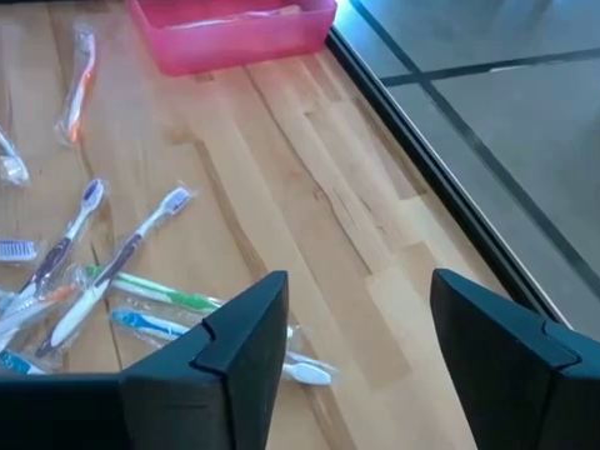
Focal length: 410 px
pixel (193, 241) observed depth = 39.3 centimeters
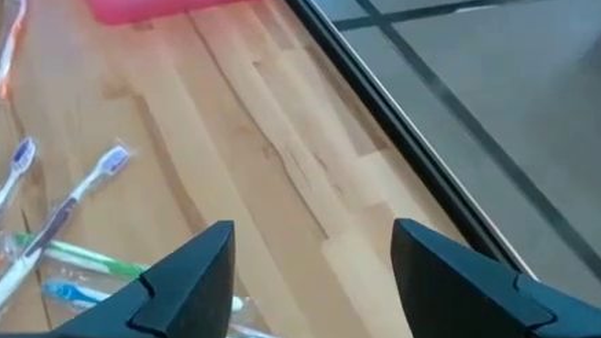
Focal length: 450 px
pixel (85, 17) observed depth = 50.3 centimeters
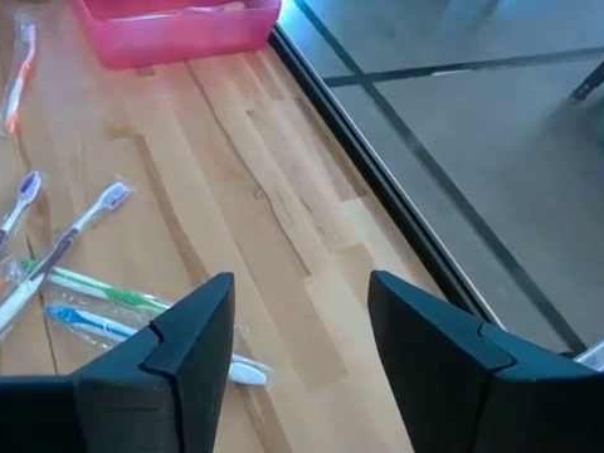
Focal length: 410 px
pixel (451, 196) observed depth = 182.5 centimeters
